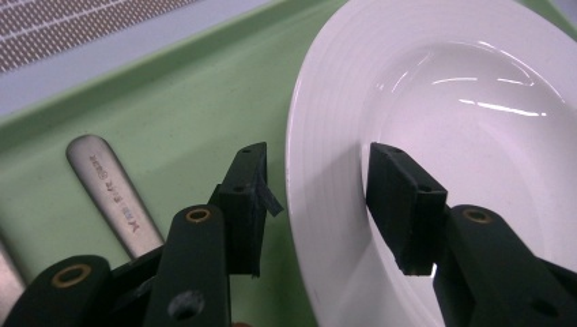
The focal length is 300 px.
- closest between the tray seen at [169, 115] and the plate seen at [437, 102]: The tray.
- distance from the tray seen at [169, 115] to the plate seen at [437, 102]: 129 millimeters.
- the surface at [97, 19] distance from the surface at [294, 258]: 127 millimeters.
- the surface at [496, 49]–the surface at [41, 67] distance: 206 millimeters.
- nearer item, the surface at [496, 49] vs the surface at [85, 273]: The surface at [85, 273].
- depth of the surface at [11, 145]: 93 millimeters.
